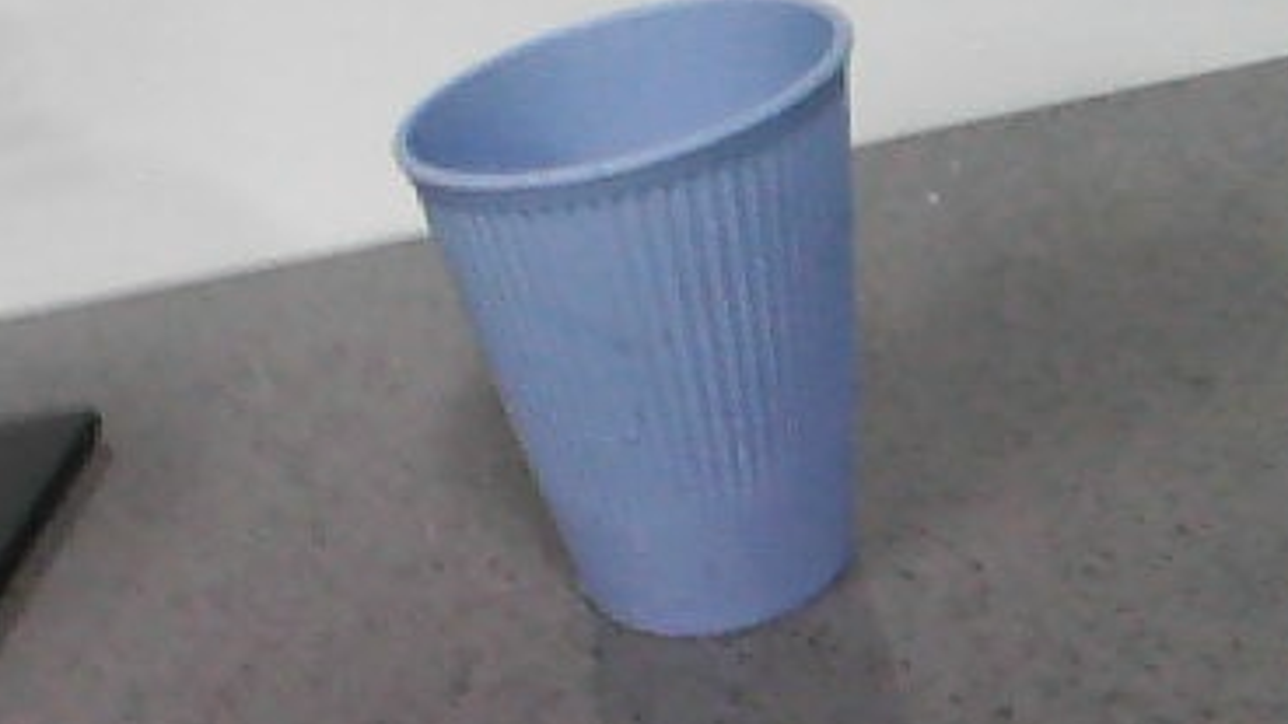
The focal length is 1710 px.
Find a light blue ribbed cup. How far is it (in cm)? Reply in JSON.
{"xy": [635, 183], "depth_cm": 27.2}
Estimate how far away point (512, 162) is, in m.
0.337
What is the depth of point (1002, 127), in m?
0.500
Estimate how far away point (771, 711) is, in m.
0.317
